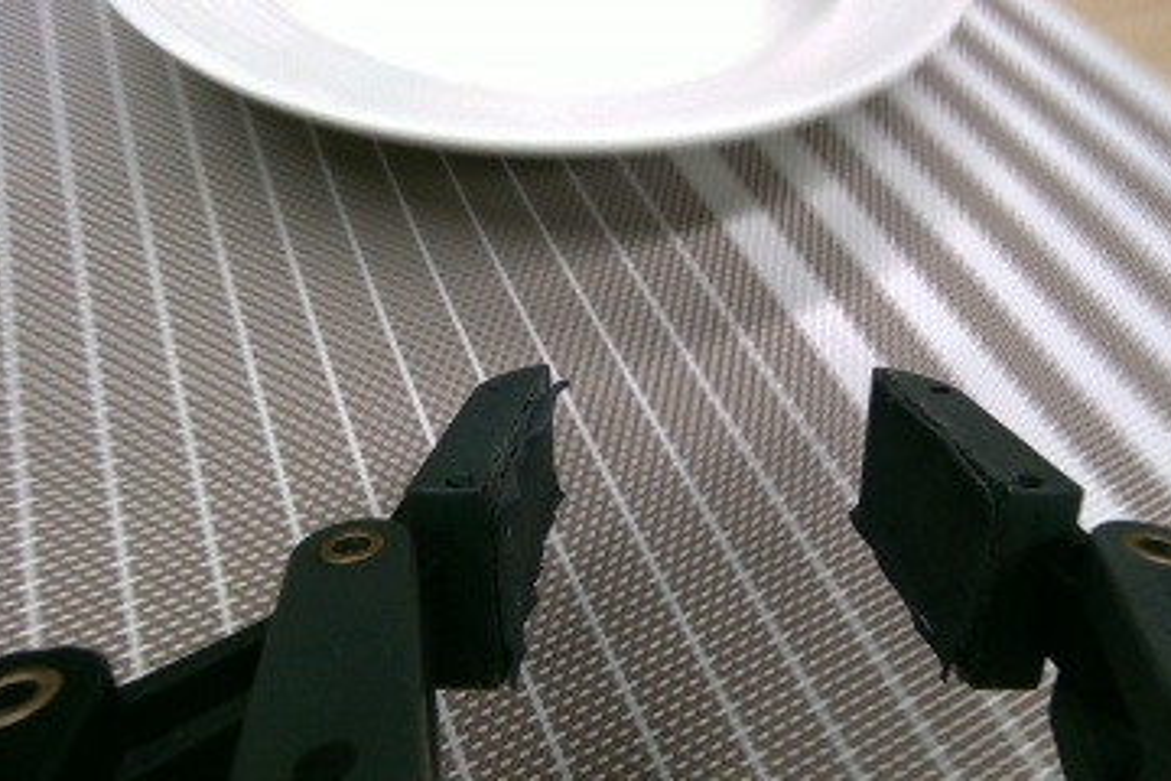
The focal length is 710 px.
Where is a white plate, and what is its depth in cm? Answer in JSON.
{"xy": [541, 76], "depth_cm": 17.7}
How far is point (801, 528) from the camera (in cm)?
12.4
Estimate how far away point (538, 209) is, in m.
0.16
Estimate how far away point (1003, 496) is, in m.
0.07
